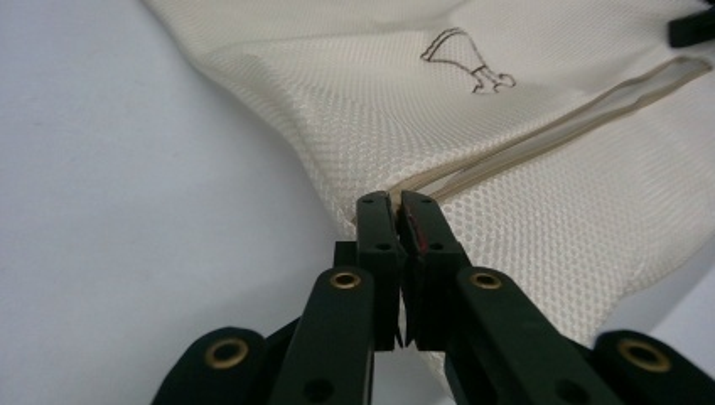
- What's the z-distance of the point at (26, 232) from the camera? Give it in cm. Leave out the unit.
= 17.5
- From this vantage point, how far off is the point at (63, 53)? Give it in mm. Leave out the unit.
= 263
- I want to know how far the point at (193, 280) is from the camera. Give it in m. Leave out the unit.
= 0.174
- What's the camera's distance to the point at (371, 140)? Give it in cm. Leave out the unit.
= 18.2
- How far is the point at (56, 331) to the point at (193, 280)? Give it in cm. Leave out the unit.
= 5.4
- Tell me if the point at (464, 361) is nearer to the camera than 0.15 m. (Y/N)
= Y
